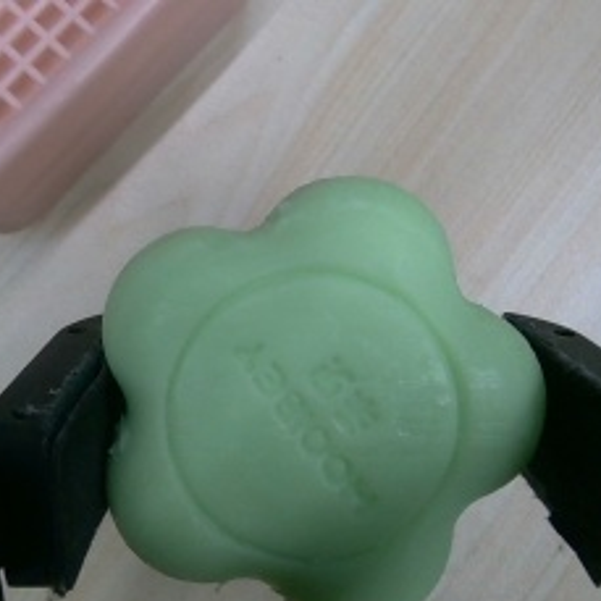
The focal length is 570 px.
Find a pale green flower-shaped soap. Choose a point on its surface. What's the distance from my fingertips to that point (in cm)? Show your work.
Where the fingertips would meet: at (311, 353), depth ≈ 11.4 cm
Pale green flower-shaped soap: at (334, 389), depth ≈ 7.2 cm
Forward = object depth - fingertip depth = 7.2 - 11.4 = -4.2 cm
Right of the fingertips ≈ -0.1 cm
Down from the fingertips ≈ 0.2 cm
Straight-line distance = √(forward² + right² + down²) = √((-4.2)² + (-0.1)² + 0.2²) = 4.2 cm
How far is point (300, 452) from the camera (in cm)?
7.2
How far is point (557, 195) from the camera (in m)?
0.172
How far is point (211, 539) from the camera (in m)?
0.074
